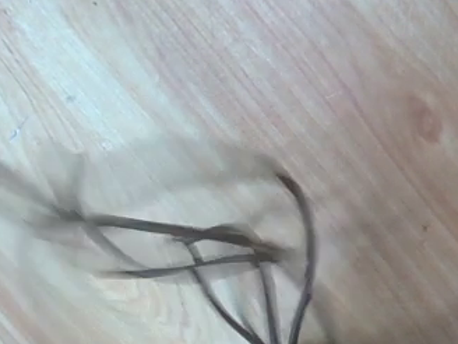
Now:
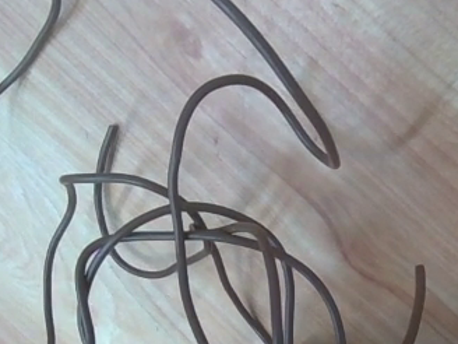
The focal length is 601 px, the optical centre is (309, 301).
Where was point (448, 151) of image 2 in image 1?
out of view
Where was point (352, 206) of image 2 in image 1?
out of view
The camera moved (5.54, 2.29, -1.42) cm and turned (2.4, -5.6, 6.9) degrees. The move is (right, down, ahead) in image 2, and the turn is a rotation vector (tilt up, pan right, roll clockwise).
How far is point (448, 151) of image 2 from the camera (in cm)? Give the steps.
In image 1: out of view, so can't triangulate
Depth by eye ≈ 11.6 cm
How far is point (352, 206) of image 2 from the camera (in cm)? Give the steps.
In image 1: out of view, so can't triangulate
Depth by eye ≈ 12.9 cm
